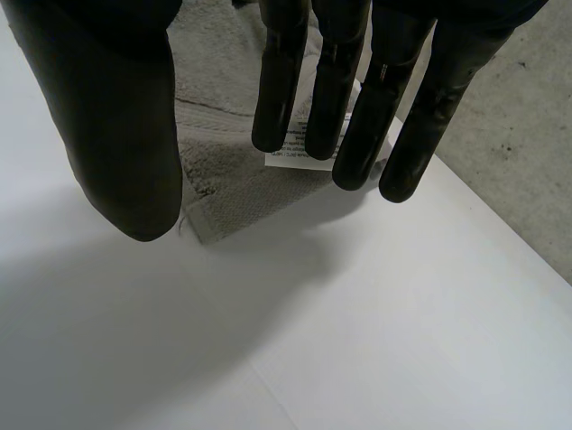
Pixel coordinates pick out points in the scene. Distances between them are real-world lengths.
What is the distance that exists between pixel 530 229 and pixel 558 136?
0.136 metres

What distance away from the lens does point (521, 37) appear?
0.491m

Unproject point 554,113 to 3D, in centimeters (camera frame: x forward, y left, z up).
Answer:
(48.7, -37.0, 14.0)

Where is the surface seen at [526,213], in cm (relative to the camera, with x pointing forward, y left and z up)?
(52.9, -35.9, 0.2)

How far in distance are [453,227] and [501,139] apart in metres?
0.221

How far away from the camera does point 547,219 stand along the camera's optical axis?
0.515 metres

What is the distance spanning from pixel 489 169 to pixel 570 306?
21.6cm

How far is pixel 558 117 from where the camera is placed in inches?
19.11

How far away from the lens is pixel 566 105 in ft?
1.570

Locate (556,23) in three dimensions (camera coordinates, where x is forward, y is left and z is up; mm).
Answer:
(469, -358, 253)

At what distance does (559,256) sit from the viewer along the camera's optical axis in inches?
20.26

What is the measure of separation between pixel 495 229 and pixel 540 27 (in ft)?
0.921

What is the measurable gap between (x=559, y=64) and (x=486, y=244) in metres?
0.275

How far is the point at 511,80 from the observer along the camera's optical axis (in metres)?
0.508

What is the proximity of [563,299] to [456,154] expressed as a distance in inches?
9.78

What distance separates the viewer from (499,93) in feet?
1.702

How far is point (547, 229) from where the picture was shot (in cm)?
51.7

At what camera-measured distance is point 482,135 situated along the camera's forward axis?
0.541 m
